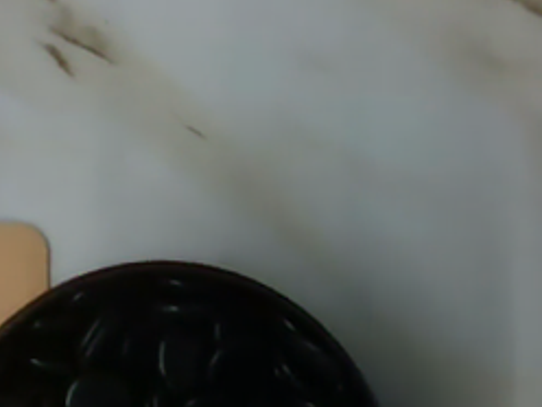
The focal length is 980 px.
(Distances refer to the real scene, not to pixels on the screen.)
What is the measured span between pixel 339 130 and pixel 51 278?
10.3cm

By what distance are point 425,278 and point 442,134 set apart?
47 mm

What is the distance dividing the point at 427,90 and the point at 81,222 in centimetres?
11.9

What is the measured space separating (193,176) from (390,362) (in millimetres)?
85

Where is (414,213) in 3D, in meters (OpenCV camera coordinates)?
(0.045, 0.003, 0.322)

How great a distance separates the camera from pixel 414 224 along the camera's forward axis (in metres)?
0.32

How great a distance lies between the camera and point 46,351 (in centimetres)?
26.3

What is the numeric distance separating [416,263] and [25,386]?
0.13 meters

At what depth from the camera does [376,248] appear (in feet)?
1.05

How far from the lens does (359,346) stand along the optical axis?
0.32m

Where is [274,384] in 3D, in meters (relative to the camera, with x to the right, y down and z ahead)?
(0.001, 0.049, 0.274)

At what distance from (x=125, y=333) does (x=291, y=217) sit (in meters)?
0.07

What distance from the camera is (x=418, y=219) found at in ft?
1.06

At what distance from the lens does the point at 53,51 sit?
1.005 ft

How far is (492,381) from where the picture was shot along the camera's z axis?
32.4 centimetres

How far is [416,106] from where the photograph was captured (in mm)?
323

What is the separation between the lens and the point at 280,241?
0.32 m

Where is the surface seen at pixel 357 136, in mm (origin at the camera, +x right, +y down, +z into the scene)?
(28, -21, 320)
